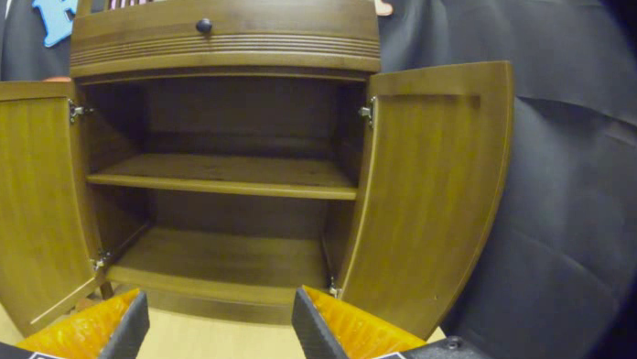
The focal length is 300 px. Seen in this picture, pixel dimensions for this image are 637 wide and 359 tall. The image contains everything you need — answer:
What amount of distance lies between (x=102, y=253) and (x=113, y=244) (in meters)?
0.06

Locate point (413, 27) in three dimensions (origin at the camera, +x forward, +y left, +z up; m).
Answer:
(1.044, -0.460, 0.692)

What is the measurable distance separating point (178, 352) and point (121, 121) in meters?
0.64

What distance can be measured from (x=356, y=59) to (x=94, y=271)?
2.389ft

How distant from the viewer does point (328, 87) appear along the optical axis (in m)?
0.85

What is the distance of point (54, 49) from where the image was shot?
625mm

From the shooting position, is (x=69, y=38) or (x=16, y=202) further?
(x=69, y=38)

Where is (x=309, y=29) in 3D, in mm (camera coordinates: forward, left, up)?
(418, -5, 270)

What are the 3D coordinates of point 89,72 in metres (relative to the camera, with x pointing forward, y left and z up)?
(0.373, 0.393, 0.230)

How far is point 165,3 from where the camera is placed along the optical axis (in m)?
0.37

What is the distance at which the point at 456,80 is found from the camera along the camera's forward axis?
25.2cm

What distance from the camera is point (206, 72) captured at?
1.381 feet

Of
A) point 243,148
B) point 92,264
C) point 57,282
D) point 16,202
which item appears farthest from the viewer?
point 243,148

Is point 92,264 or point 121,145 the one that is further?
point 121,145

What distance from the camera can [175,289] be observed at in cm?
54.2

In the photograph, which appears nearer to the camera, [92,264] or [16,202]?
[16,202]

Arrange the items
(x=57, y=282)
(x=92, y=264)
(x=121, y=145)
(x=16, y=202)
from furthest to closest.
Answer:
(x=121, y=145), (x=92, y=264), (x=57, y=282), (x=16, y=202)

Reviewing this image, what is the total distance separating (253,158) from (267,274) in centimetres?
34.1

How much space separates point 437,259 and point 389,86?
0.26 m

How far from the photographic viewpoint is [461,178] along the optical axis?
0.26 meters

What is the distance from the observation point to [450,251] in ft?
0.87

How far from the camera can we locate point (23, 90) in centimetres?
25.8

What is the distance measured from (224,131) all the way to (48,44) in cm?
79.1
